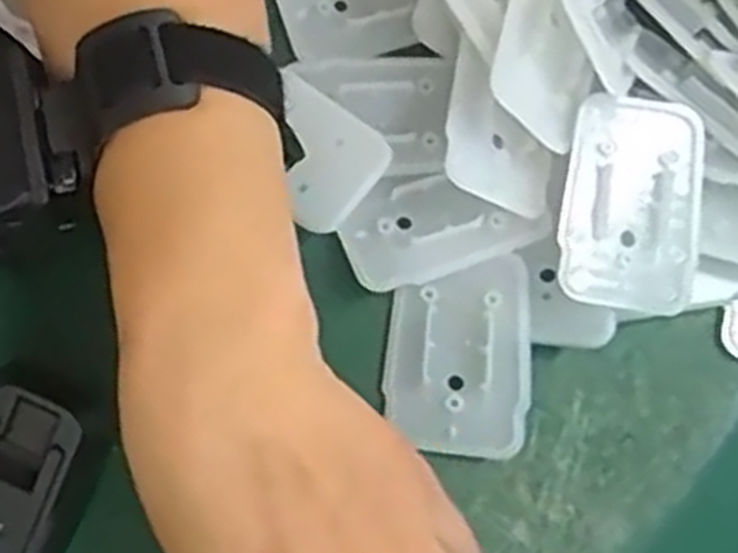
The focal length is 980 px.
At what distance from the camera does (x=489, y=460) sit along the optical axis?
0.334m

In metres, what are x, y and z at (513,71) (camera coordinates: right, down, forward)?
(0.046, -0.068, 0.336)

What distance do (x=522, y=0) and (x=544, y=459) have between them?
15.4 centimetres

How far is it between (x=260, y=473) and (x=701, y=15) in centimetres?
22.7

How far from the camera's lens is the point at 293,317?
26.1 centimetres

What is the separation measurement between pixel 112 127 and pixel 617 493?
0.663 ft

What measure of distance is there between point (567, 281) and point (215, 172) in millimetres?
130

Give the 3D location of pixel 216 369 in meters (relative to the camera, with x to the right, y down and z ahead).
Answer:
(-0.038, 0.023, 0.242)

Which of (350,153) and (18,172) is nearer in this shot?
(18,172)

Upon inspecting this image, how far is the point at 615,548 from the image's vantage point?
34.0 cm

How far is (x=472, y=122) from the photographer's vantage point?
329 mm

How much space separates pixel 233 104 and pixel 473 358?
121mm

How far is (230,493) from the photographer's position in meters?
0.245

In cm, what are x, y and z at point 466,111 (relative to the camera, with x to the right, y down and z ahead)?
(3.0, -5.4, 32.9)

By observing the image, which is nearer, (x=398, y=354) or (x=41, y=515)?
(x=41, y=515)

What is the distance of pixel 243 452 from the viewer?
0.246 meters

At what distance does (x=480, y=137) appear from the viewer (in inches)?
13.08

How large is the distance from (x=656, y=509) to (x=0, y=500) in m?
0.211

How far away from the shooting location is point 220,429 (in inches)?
9.59

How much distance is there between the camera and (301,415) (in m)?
0.256

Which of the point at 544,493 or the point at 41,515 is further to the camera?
the point at 544,493
